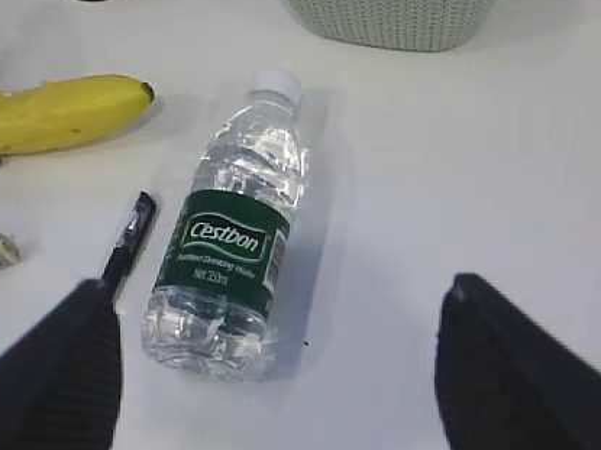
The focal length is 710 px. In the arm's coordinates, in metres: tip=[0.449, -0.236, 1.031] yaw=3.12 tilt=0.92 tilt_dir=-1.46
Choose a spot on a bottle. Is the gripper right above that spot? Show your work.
Bottle: at (206, 323)
Spot straight below the gripper: (353, 443)
Offset right in the picture ≈ -0.063 m
Offset up in the picture ≈ 0.049 m
Picture right, in the arm's axes = (cos(yaw), sin(yaw)) = (cos(3.12), sin(3.12)) = (-1.000, 0.022)
Picture up, in the arm's axes = (-sin(yaw), cos(yaw)) = (-0.022, -1.000)
Move = offset right × picture right + offset up × picture up = -0.063 × (-1.000, 0.022) + 0.049 × (-0.022, -1.000) = (0.062, -0.050) m
Goal = tip + move = (0.449, -0.236) + (0.062, -0.050) = (0.511, -0.286) m
Length of the move = √(0.062² + (-0.050)²) = 0.080 m
Lined up (within 0.02 m)? 0.080 ≥ 0.02, so no
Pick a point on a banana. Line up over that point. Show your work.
Banana: at (61, 113)
Spot straight below the gripper: (353, 443)
Offset right in the picture ≈ -0.168 m
Offset up in the picture ≈ 0.193 m
Picture right, in the arm's axes = (cos(yaw), sin(yaw)) = (cos(3.12), sin(3.12)) = (-1.000, 0.022)
Picture up, in the arm's axes = (-sin(yaw), cos(yaw)) = (-0.022, -1.000)
Move = offset right × picture right + offset up × picture up = -0.168 × (-1.000, 0.022) + 0.193 × (-0.022, -1.000) = (0.164, -0.197) m
Goal = tip + move = (0.449, -0.236) + (0.164, -0.197) = (0.613, -0.433) m
Length of the move = √(0.164² + (-0.197)²) = 0.256 m
Lined up before moving (within 0.02 m)? 0.256 ≥ 0.02, so no
